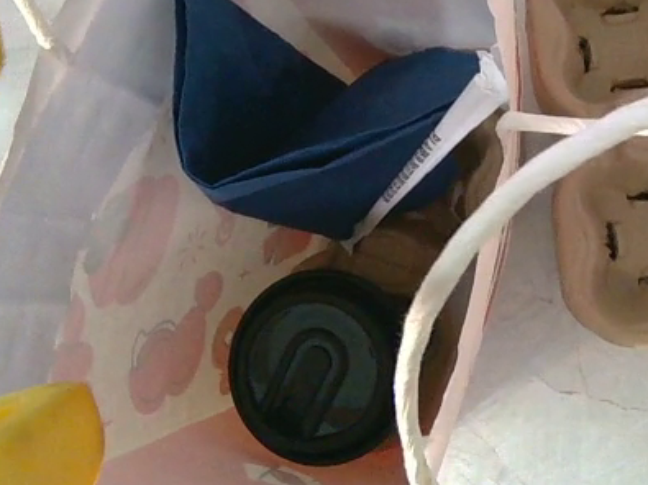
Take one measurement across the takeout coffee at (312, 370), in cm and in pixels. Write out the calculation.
Physical span: about 8.7 cm
Endpoints: (303, 464), (323, 269)
Span in pixels = sqrt((323 - 303)^2 + (464 - 269)^2) = 196 px
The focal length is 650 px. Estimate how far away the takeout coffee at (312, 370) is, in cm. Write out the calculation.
Distance = focal length * physical span / span in pixels = 650 * 8.7 / 196 = 28.9 cm
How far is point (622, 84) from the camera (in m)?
0.366
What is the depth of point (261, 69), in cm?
23.7
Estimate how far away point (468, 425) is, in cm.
39.2
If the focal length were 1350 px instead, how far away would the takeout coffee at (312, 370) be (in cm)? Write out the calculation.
Distance = focal length * physical span / span in pixels = 1350 * 8.7 / 196 = 59.9 cm
